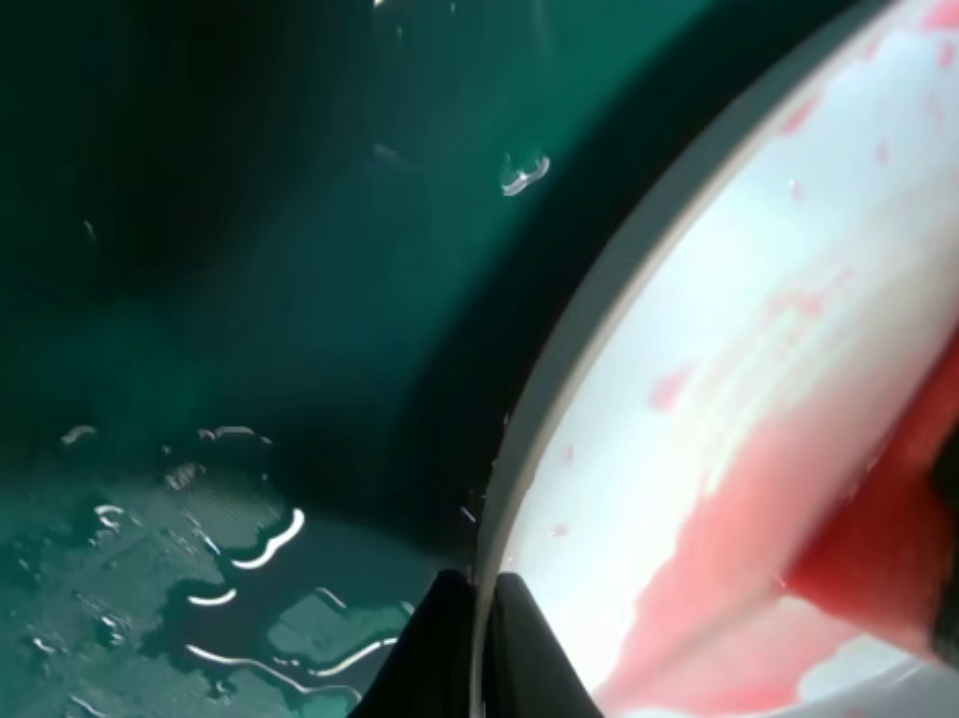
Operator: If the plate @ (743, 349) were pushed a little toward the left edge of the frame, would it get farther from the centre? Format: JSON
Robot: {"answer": "no"}
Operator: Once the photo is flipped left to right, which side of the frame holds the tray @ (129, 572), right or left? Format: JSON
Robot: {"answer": "right"}
